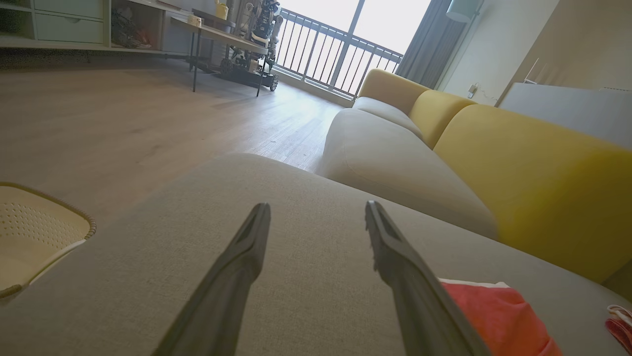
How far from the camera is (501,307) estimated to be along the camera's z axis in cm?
25.4

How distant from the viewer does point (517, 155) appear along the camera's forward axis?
33.01 inches

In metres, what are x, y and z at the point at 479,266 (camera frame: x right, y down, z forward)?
(0.276, 0.164, 0.396)

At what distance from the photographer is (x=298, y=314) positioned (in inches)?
9.35

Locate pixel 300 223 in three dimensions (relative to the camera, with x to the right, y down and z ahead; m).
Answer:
(-0.021, 0.079, 0.355)

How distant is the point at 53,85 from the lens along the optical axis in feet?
4.080

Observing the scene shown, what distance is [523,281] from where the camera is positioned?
399 mm

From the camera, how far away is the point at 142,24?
184.8cm

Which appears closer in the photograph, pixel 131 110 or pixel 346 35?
pixel 131 110

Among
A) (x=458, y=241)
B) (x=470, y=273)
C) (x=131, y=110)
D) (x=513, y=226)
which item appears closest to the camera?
(x=470, y=273)

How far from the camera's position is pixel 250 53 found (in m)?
2.544

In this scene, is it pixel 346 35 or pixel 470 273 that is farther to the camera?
pixel 346 35

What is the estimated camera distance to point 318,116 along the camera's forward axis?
2.427 metres

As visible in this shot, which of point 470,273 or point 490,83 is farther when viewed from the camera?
point 490,83

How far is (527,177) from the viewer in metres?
0.756

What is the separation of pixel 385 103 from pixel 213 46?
195.1cm

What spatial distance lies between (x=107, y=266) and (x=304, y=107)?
8.036 feet

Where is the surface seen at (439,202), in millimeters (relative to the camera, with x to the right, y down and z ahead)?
(384, 101, 739)

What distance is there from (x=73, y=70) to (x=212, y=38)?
0.916 meters

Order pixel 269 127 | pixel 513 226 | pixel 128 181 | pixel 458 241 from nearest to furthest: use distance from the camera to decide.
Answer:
pixel 458 241 < pixel 513 226 < pixel 128 181 < pixel 269 127

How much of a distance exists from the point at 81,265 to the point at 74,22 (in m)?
1.907

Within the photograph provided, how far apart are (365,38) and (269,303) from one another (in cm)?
361.7

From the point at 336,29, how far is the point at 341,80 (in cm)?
66.2
